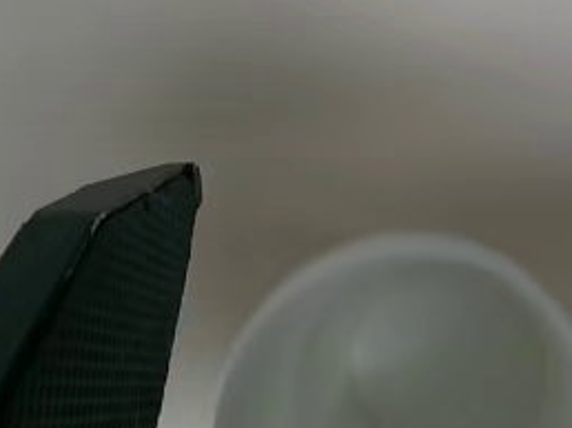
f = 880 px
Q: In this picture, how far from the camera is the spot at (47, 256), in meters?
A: Approximately 0.074 m.
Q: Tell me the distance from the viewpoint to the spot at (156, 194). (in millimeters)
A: It's about 91 mm away.
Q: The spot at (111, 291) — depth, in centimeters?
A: Roughly 7.9 cm from the viewpoint.
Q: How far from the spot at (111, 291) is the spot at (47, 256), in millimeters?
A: That's roughly 7 mm.
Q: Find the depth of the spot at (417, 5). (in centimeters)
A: Roughly 25.7 cm from the viewpoint.
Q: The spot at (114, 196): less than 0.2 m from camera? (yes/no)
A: yes
